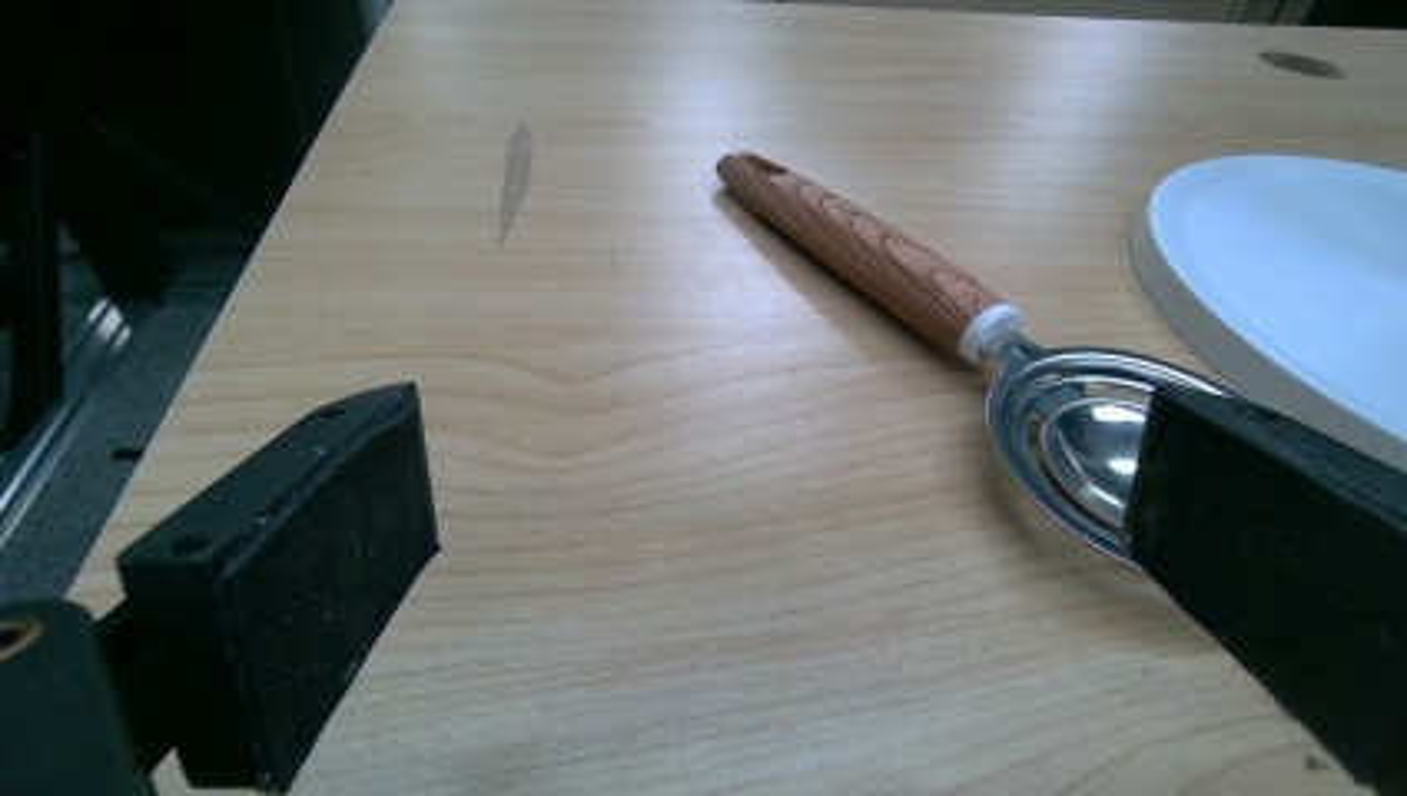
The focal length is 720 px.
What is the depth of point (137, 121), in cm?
101.1
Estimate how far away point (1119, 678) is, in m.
0.13
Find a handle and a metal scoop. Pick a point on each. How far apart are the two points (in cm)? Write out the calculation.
Handle: at (900, 273), depth: about 19.7 cm
Metal scoop: at (1073, 393), depth: about 17.4 cm
Gap in the image plane: about 4.8 cm
Depth gap = 19.7 - 17.4 = 2.3 cm
Total distance = sqrt(gap in the image plane^2 + depth gap^2) = sqrt(4.8^2 + 2.3^2) = 5.3 cm
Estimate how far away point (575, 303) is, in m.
0.20
